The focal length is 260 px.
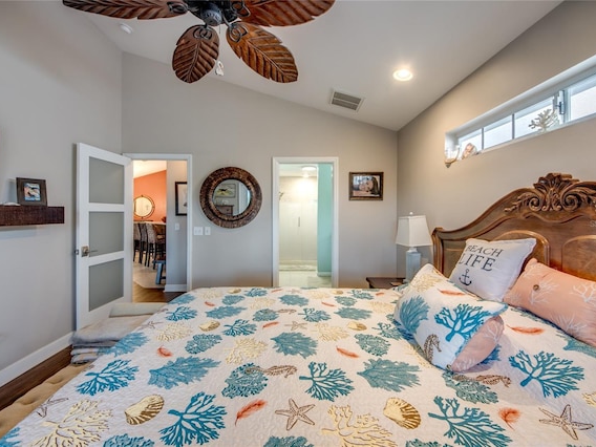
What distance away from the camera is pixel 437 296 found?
1.24 m

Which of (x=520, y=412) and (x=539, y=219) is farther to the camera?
(x=539, y=219)

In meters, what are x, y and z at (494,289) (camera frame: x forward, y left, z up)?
(1.40, -1.05, -0.35)

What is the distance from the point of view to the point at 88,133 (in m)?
2.70

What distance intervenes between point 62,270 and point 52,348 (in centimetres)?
70

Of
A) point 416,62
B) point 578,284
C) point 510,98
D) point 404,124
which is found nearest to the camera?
point 578,284

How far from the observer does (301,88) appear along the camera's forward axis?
9.55ft

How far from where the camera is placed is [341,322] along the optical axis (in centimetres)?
147

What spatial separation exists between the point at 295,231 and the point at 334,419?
5.37m

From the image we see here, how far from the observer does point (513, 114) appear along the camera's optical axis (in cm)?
181

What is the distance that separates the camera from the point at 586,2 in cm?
129

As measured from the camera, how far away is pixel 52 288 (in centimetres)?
230

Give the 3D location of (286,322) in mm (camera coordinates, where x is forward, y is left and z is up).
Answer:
(1468, 64, -569)

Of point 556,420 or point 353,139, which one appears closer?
point 556,420

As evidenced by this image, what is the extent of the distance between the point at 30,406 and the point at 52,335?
1.28 m

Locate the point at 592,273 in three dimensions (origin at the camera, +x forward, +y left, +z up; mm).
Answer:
(1157, -1292, -219)

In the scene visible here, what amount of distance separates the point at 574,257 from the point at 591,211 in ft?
0.73

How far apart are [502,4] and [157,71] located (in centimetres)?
349

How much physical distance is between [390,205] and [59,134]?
371 centimetres

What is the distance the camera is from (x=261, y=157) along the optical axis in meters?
3.34

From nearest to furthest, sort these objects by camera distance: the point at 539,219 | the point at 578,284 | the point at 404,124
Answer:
the point at 578,284, the point at 539,219, the point at 404,124

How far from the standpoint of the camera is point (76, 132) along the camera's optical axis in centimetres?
253
